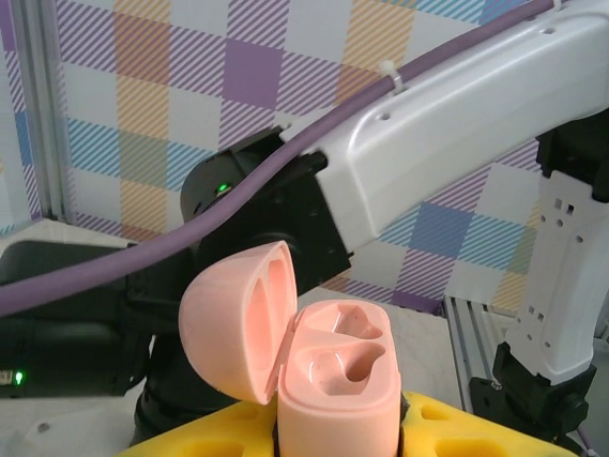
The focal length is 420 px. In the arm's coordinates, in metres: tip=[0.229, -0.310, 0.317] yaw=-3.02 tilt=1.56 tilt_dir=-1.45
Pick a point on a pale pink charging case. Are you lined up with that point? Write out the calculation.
Pale pink charging case: pixel (337, 428)
Spot straight below the gripper: (340, 417)
Gap right in the image ≈ -0.005 m
Gap up in the image ≈ -0.025 m
Image right, in the arm's axes = (cos(yaw), sin(yaw)) = (cos(-3.02), sin(-3.02)) = (-0.993, -0.121)
Image up, in the arm's axes = (-sin(yaw), cos(yaw)) = (0.121, -0.993)
Move = gap right × image right + gap up × image up = -0.005 × (-0.993, -0.121) + (-0.025) × (0.121, -0.993) = (0.002, 0.025) m
New position = tip + move = (0.229, -0.310) + (0.002, 0.025) = (0.231, -0.285) m
Distance to move = √(0.002² + 0.025²) = 0.025 m
Lined up (within 0.02 m)? 0.025 ≥ 0.02, so no
